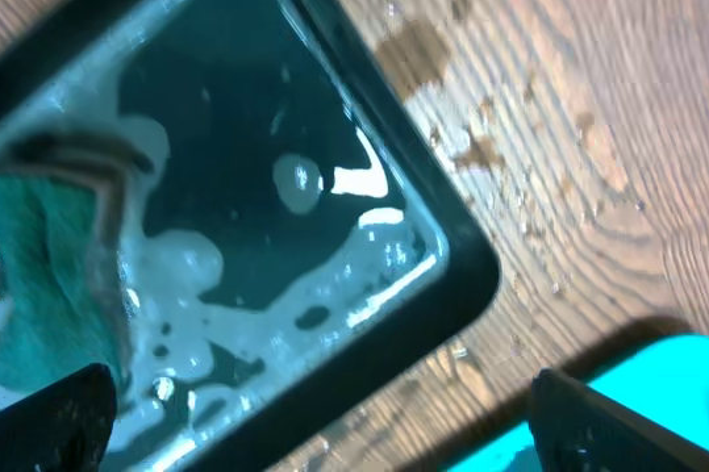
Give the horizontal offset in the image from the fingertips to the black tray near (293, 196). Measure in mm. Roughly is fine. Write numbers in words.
left: twelve millimetres
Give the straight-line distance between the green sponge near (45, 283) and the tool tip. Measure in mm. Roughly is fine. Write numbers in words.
one hundred thirty-seven millimetres
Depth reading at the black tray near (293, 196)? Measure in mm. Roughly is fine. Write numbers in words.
one hundred ninety-three millimetres
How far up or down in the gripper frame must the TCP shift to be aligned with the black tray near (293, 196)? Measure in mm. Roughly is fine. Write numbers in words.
up: four millimetres
